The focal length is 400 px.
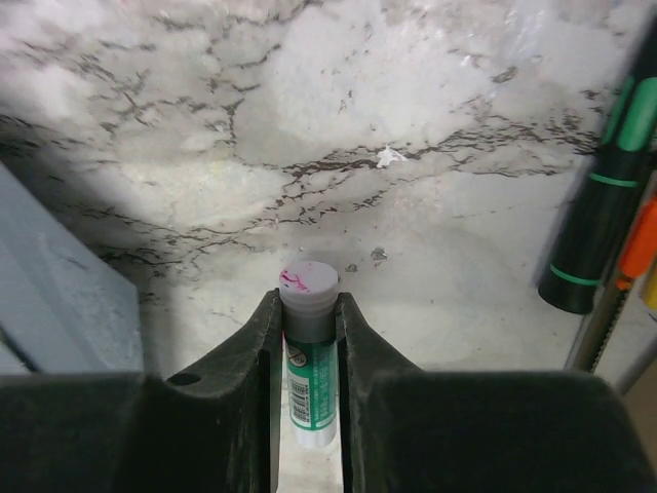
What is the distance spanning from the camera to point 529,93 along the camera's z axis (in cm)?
12.7

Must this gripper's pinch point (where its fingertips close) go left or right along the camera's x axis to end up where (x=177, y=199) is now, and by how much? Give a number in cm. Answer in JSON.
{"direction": "left", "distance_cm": 5.0}

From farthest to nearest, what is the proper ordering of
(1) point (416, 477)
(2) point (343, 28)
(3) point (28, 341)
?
(3) point (28, 341) > (2) point (343, 28) > (1) point (416, 477)

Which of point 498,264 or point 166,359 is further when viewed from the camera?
point 166,359

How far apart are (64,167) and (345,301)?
10.9 cm

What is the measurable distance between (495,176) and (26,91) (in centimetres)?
15.8

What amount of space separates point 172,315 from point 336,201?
0.281 ft

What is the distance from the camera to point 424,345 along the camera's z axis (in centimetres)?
17.6

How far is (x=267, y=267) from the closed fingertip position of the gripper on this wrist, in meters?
0.03

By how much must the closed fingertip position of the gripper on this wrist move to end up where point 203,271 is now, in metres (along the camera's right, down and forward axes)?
(-0.045, -0.011, 0.010)

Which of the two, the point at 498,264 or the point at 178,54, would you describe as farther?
the point at 498,264

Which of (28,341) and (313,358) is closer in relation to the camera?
(313,358)

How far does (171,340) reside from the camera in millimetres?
176

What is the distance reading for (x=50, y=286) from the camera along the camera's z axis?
162 mm

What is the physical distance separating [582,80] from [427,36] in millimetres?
52

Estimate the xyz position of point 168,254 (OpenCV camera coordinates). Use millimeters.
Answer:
(-63, 2, 155)

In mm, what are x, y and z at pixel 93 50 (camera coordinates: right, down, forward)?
(-73, -61, 123)

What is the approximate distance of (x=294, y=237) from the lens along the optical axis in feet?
0.50

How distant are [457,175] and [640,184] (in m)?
0.06

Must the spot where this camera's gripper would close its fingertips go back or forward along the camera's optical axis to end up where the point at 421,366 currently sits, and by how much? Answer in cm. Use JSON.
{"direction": "forward", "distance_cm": 3.2}

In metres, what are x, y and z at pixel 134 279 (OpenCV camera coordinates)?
(-0.079, 0.012, 0.161)

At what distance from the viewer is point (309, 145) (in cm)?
13.6

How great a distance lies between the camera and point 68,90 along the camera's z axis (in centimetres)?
12.8

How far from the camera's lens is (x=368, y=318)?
0.17m

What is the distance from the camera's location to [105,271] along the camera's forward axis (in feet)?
0.45

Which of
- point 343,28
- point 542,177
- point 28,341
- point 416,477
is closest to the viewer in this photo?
point 416,477
